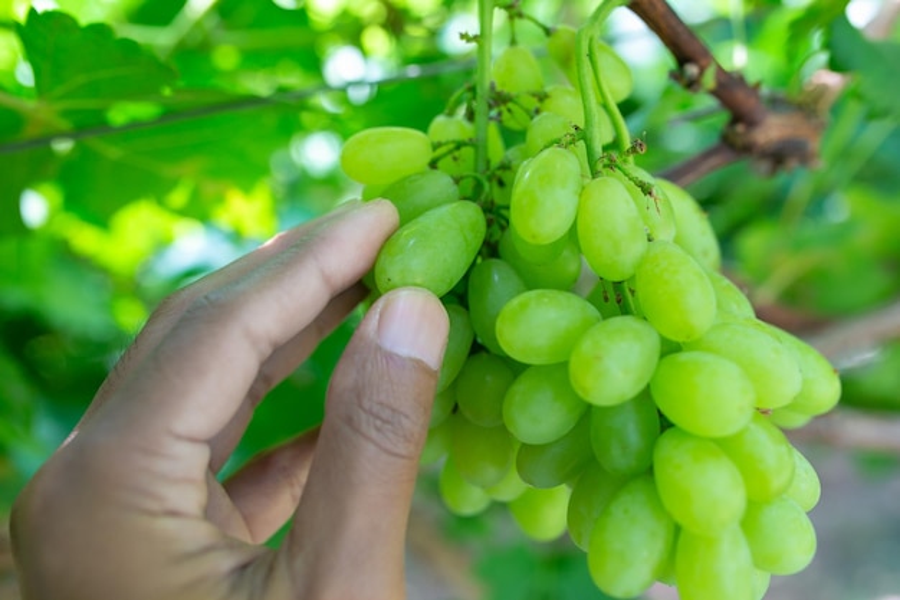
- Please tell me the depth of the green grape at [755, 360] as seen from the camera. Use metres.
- The camera is 0.259 m from the green grape at [755, 360].
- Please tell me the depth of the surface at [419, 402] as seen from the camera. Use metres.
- The camera is 0.266 m from the surface at [419, 402].
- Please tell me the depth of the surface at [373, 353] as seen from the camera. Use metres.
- The camera is 0.267 m from the surface at [373, 353].
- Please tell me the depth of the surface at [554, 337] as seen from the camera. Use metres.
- The camera is 0.263 m from the surface at [554, 337].
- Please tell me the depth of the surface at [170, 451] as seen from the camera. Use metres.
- The camera is 0.252 m from the surface at [170, 451].
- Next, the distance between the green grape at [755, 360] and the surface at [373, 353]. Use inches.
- It comes to 3.1 in.
